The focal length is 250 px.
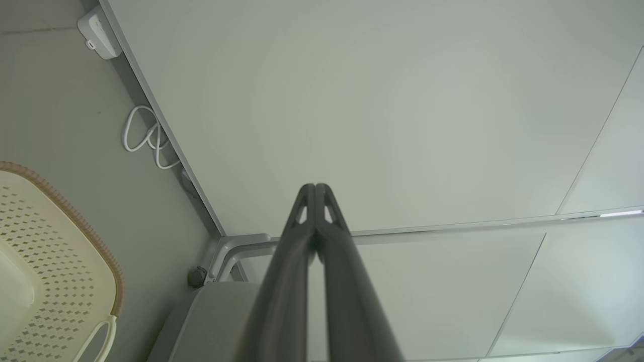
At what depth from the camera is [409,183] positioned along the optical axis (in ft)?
2.517

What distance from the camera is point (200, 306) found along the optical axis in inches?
24.65

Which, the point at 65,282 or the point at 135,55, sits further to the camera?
the point at 135,55

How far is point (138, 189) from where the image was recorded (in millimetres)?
648

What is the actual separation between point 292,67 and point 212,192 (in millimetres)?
487

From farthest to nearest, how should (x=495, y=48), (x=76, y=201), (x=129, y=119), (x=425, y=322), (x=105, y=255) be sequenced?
(x=425, y=322) → (x=129, y=119) → (x=495, y=48) → (x=76, y=201) → (x=105, y=255)

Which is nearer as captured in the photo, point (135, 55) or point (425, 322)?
point (135, 55)

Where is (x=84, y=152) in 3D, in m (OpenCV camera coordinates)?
(-0.511, -0.045, 0.511)

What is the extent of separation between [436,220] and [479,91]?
450 mm

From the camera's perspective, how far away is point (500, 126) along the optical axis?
2.127ft

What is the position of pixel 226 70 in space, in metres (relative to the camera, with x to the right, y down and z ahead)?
(-0.229, -0.247, 0.588)

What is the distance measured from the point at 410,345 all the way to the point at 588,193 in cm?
113.3

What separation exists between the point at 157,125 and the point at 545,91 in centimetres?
105.6

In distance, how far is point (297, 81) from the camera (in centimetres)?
60.0

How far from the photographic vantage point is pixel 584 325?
1.176m

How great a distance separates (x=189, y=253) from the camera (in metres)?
0.834

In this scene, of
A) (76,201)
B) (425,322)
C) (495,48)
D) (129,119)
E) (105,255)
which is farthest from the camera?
(425,322)

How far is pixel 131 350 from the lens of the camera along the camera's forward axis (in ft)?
1.844

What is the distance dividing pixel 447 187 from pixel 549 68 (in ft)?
1.284

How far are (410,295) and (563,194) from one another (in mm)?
683

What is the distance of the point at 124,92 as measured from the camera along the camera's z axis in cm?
62.8

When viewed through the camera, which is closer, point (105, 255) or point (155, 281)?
point (105, 255)

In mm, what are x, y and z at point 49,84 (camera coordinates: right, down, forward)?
(-532, -173, 450)
